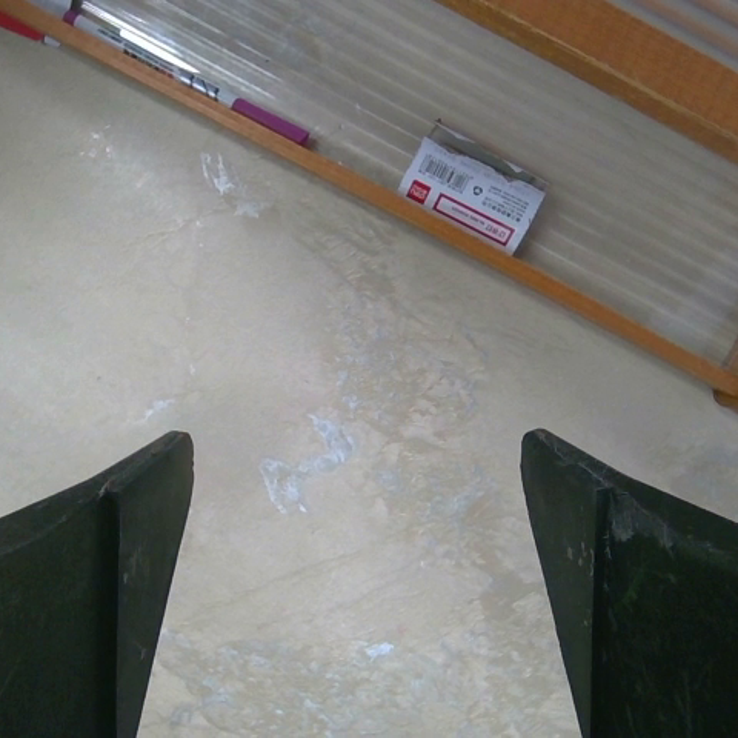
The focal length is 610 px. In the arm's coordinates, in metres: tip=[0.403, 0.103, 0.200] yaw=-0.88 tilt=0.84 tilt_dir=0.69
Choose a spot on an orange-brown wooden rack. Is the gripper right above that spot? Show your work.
Orange-brown wooden rack: pixel (658, 68)
Where the gripper would land: (359, 388)
Gap right in the picture ≈ 0.087 m
Gap up in the picture ≈ 0.102 m
Picture right, in the arm's axes = (cos(yaw), sin(yaw)) = (cos(-0.88), sin(-0.88)) = (0.637, -0.771)
Picture up, in the arm's axes = (-sin(yaw), cos(yaw)) = (0.771, 0.637)
Move = gap right · picture right + gap up · picture up = 0.087 · (0.637, -0.771) + 0.102 · (0.771, 0.637) = (0.134, -0.002) m
Goal = tip + move = (0.403, 0.103) + (0.134, -0.002) = (0.537, 0.101) m
Length of the move = √(0.134² + (-0.002)²) = 0.134 m
Lined up (within 0.02 m)? 0.134 ≥ 0.02, so no
